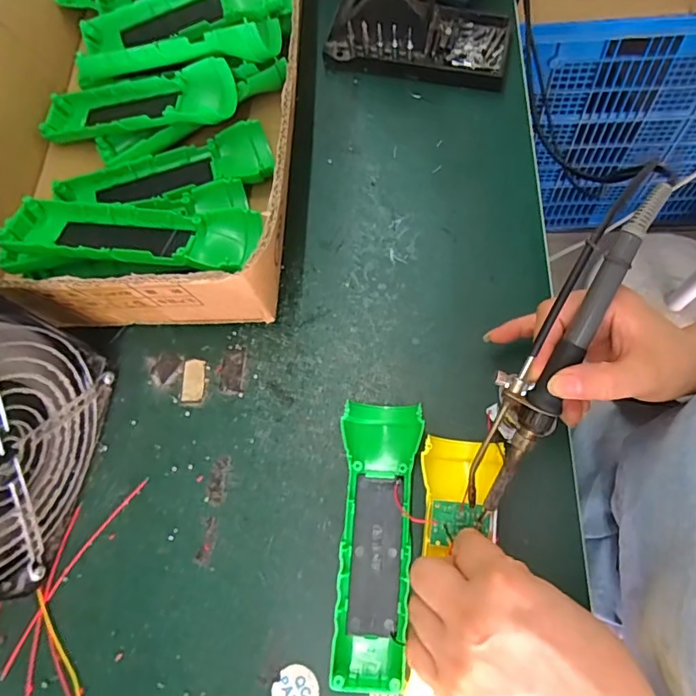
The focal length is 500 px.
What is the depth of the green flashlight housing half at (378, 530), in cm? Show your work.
Edge pixels: (381, 405), (368, 695)
True size ~ 18.0 cm
Size in the image = sqrt((381 - 368)**2 + (695 - 405)**2) = 290 px
Depth = focal length * true size / size in the image = 500 * 18.0 / 290 = 31.0 cm
